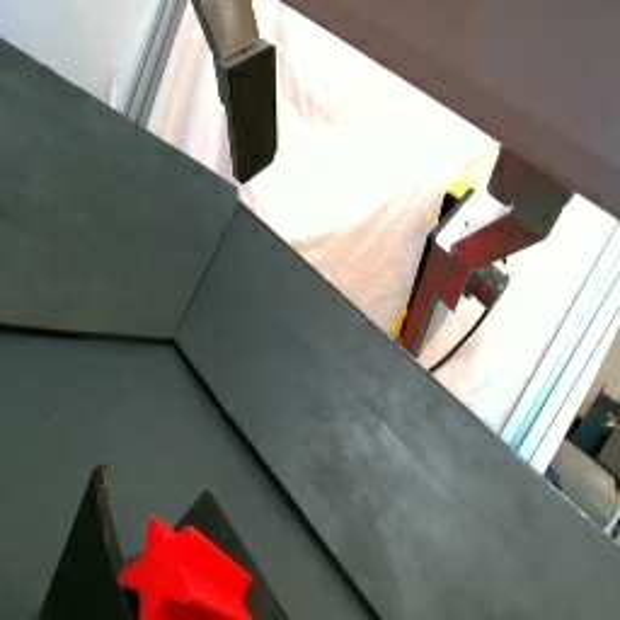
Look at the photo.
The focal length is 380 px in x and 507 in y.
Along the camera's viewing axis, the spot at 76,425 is 30.6 cm out.
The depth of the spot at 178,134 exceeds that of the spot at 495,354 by 37.6 cm.
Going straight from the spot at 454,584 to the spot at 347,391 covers 17.8 cm.
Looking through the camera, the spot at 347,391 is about 44.7 cm away.
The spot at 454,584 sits 34.4 cm from the camera.
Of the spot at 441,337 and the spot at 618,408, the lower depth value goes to the spot at 441,337.
